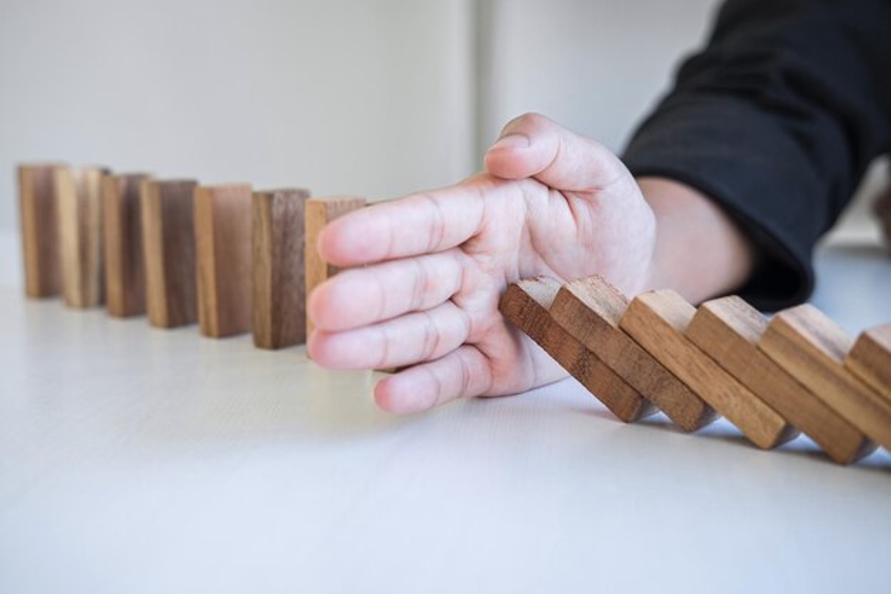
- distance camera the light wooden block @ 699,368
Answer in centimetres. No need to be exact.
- 51 centimetres
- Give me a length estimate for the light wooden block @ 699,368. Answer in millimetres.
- 70 millimetres
